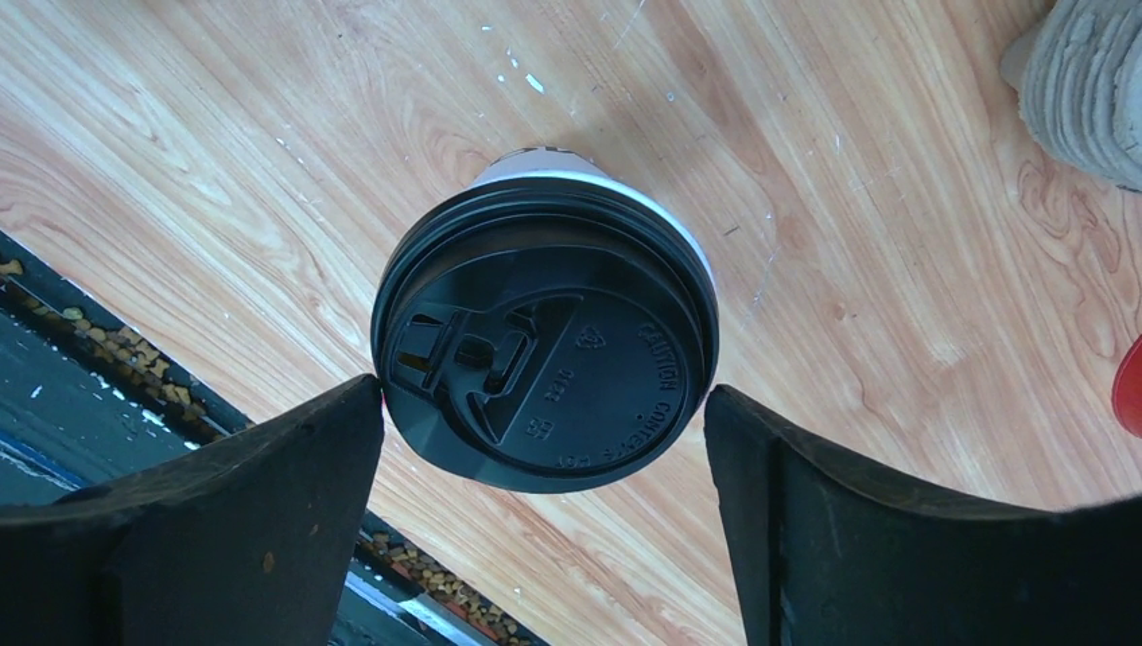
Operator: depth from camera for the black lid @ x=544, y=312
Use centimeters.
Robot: About 12.9 cm from the camera.
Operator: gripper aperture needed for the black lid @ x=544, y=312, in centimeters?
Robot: Around 8.3 cm, I'd say.
